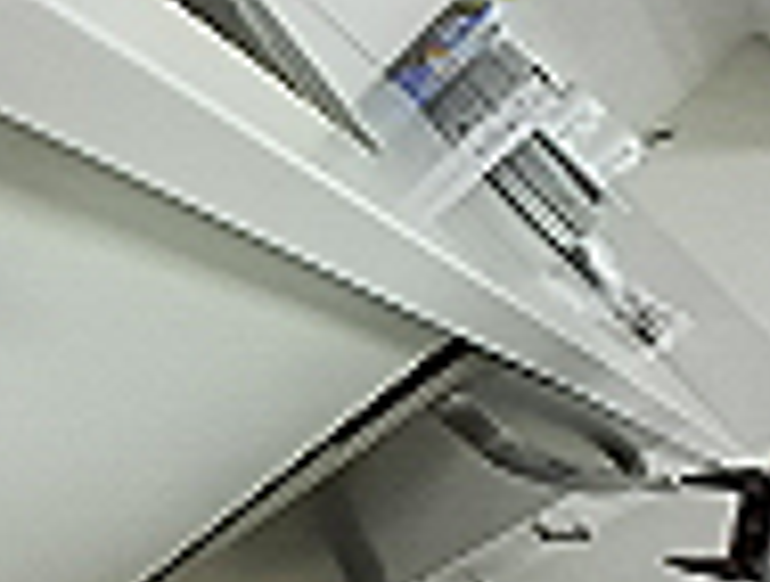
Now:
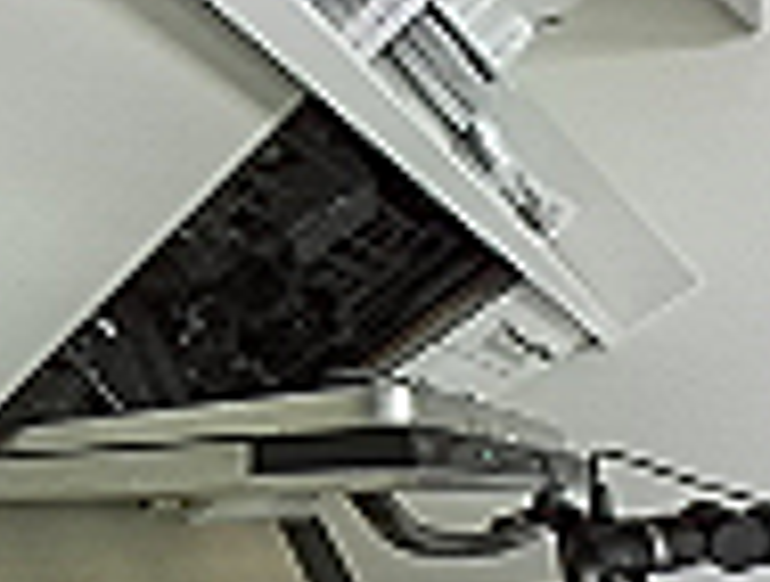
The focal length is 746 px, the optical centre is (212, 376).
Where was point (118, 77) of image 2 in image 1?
[268, 330]
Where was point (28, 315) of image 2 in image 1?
[149, 524]
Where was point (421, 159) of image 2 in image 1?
[574, 362]
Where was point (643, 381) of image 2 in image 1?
out of view
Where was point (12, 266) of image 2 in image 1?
[138, 488]
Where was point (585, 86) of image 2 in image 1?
[695, 191]
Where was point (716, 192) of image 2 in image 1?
out of view
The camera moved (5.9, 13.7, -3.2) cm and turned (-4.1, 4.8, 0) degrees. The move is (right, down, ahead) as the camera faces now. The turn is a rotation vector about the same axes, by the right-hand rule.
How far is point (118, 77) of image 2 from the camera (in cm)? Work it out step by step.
In image 1: (268, 330)
Lens distortion: small
Corrected for the turn = (268, 330) rotated by (4.1, -4.8, 0) degrees = (206, 276)
Disparity in y = 276 - 77 = 199 px
Pixels from centre = 276 - 376 = -100 px
Depth = (focal length · move down - pixels from centre · move ahead) / disparity = (746 · 13.7 - (-100) · (-3.2)) / 199 = (10220.2 - 320) / 199 = 9900.2 / 199 = 49.7 cm
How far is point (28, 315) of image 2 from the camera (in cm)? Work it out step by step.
In image 1: (149, 524)
Lens distortion: small
Corrected for the turn = (149, 524) rotated by (4.1, -4.8, 0) degrees = (87, 470)
Disparity in y = 470 - 315 = 155 px
Pixels from centre = 470 - 376 = 94 px
Depth = (focal length · move down - pixels from centre · move ahead) / disparity = (746 · 13.7 - 94 · (-3.2)) / 155 = (10220.2 - (-300.8)) / 155 = 10521 / 155 = 67.9 cm
